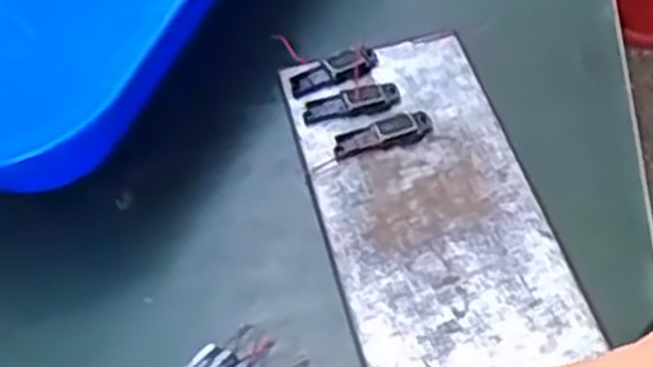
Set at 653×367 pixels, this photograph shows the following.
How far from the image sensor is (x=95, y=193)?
403 millimetres

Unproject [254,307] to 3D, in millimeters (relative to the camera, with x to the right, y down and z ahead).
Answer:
(-25, 45, 358)

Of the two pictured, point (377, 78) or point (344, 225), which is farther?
point (377, 78)

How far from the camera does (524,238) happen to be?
0.354 m

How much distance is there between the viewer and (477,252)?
0.353 meters

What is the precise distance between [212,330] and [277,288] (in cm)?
2.8

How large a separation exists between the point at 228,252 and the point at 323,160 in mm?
52

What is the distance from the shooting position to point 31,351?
1.175 feet

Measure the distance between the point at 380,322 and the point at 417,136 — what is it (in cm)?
8.9

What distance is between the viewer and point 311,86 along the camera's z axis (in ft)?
1.381

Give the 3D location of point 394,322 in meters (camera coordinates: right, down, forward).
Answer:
(0.023, 0.048, 0.337)

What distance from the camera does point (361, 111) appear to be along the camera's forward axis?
40.6 centimetres

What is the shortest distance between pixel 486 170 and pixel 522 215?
0.026 m

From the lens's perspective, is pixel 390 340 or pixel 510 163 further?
pixel 510 163

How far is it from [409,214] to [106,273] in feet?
0.376

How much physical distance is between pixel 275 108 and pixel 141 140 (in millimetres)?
57

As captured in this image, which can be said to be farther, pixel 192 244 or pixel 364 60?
pixel 364 60

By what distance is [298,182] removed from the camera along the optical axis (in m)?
0.392

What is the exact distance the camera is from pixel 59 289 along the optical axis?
0.375 meters

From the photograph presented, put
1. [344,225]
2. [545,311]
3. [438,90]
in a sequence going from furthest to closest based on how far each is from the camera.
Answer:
1. [438,90]
2. [344,225]
3. [545,311]

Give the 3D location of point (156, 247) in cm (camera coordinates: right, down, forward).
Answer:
(-6.4, 2.5, 38.5)

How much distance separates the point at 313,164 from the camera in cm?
39.2

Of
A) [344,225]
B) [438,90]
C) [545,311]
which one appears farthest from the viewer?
[438,90]
